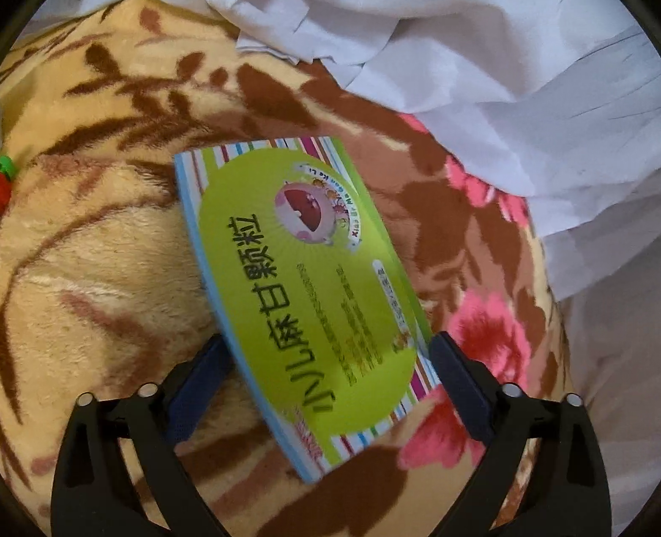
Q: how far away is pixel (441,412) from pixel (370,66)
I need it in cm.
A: The Euclidean distance from pixel (370,66) to pixel (441,412) measures 30.2cm.
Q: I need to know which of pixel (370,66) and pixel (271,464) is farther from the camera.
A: Measured from the camera, the farther of pixel (370,66) and pixel (271,464) is pixel (370,66).
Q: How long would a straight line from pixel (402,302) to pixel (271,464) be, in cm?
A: The distance of pixel (402,302) from pixel (271,464) is about 10.1cm.
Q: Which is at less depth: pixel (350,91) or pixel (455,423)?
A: Of pixel (350,91) and pixel (455,423), the shallower in depth is pixel (455,423).
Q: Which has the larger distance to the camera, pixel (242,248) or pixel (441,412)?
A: From the camera's viewpoint, the farther of pixel (242,248) and pixel (441,412) is pixel (441,412).
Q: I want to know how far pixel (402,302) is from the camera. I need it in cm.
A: Pixel (402,302) has a depth from the camera of 11.6cm.
